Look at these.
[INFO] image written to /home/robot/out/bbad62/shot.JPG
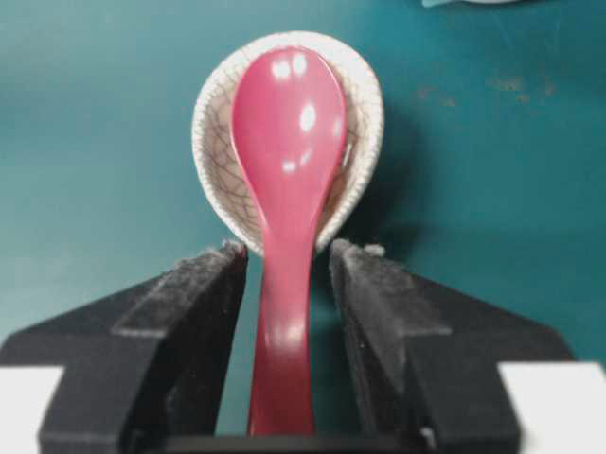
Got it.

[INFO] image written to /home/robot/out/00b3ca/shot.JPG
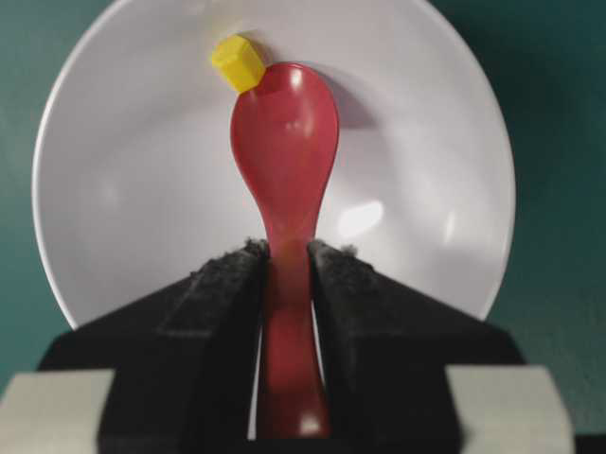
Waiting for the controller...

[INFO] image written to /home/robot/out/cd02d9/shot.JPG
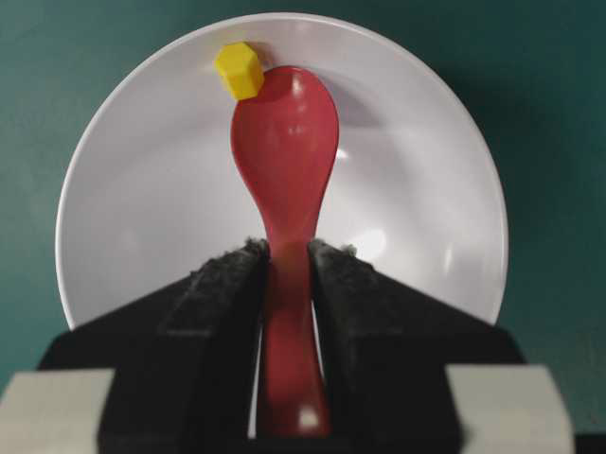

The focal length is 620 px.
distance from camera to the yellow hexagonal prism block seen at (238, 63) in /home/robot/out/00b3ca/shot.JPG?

198 millimetres

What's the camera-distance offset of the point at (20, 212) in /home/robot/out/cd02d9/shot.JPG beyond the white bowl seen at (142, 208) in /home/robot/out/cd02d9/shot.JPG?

52 millimetres

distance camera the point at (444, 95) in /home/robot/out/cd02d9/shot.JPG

199 millimetres

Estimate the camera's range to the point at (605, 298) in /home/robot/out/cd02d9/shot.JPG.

248 millimetres

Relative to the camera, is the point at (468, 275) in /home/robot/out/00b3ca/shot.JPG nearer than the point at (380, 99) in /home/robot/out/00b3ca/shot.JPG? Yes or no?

yes

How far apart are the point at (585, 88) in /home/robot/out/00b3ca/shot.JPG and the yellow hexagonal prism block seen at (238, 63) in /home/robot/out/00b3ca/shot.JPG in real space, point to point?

134 millimetres

